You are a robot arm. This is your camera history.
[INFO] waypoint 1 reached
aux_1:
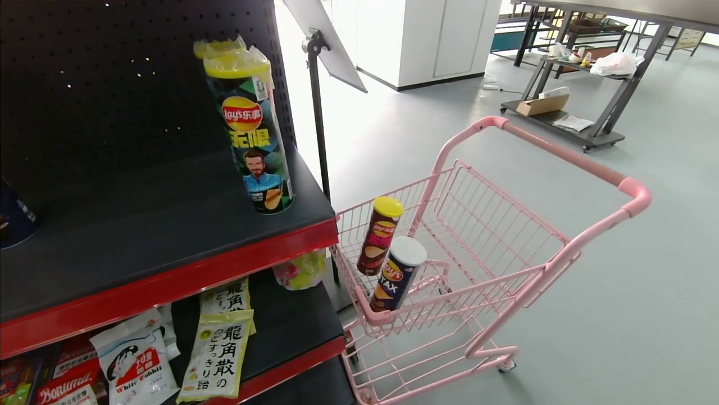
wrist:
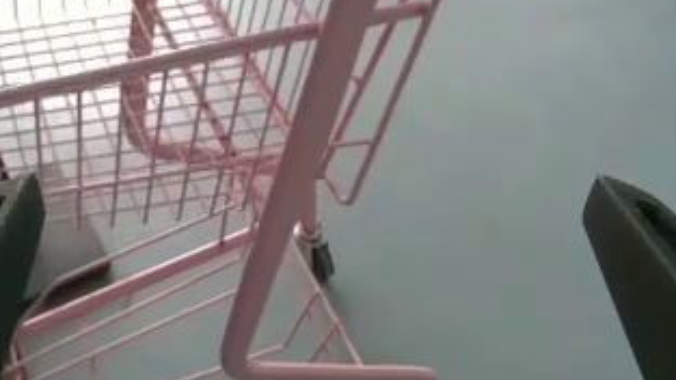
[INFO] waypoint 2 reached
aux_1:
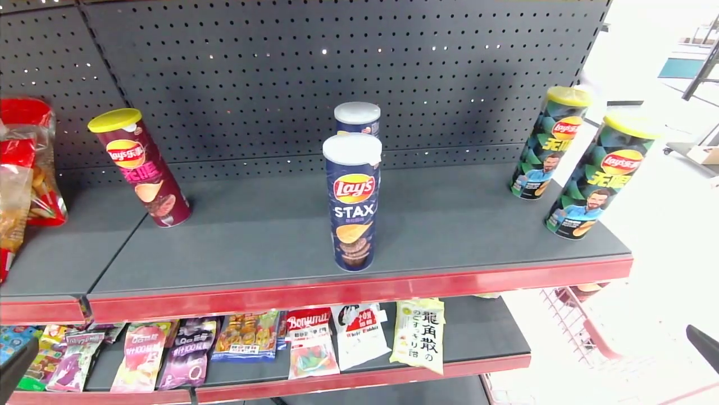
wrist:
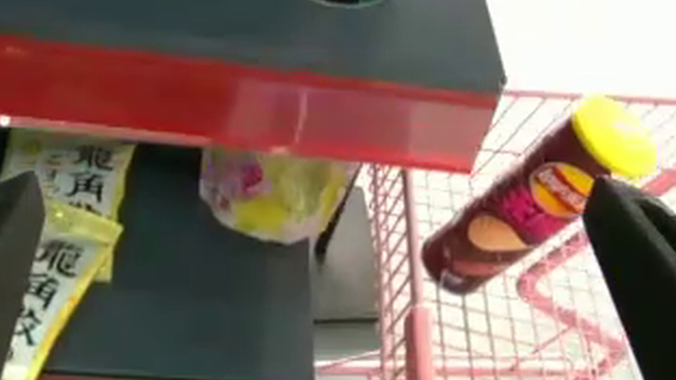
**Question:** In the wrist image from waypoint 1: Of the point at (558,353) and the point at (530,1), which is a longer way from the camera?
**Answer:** point at (530,1)

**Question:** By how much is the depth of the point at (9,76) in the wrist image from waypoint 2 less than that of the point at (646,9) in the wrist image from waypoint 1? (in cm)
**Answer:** 162

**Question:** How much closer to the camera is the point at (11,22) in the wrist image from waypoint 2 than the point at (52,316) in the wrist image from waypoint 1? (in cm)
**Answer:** 77

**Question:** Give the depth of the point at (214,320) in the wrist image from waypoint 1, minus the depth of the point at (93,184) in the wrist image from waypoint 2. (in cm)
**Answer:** 42

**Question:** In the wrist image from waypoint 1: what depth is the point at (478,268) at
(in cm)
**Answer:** 127

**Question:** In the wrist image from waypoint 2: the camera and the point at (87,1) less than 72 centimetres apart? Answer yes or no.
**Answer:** Yes.

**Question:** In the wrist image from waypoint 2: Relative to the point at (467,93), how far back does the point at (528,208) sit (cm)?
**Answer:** 24

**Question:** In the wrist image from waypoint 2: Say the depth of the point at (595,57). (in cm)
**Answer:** 206

